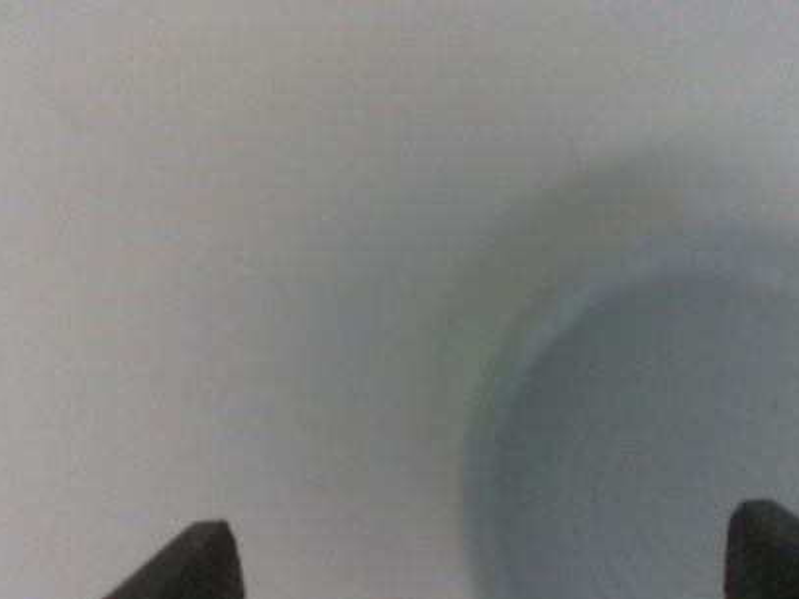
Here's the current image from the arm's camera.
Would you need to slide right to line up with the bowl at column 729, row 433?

yes

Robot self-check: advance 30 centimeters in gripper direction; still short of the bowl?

no

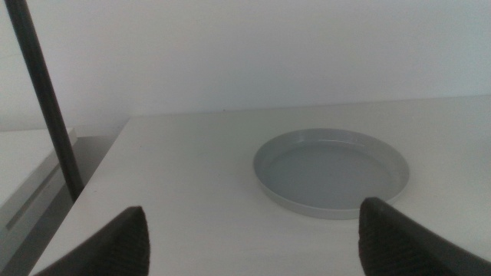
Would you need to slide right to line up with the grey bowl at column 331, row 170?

yes

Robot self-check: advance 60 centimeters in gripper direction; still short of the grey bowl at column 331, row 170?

no

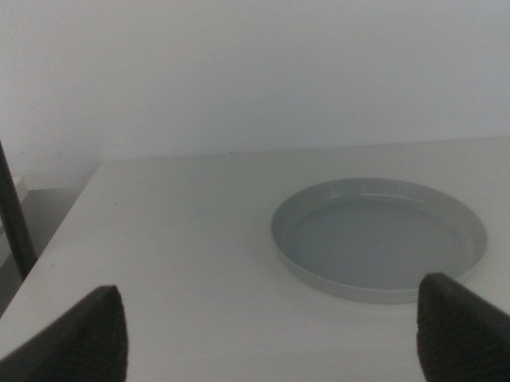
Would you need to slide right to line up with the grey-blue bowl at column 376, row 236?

yes

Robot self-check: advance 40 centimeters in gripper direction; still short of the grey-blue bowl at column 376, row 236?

no

